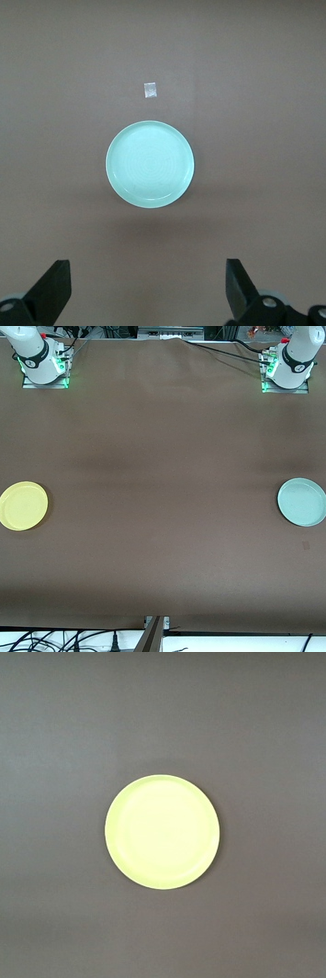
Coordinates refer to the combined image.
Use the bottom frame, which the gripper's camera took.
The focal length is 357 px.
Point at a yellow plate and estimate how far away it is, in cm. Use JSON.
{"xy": [162, 832], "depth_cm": 58.7}
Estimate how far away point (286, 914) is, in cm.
61.1
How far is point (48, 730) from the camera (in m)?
0.57
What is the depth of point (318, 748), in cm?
56.3
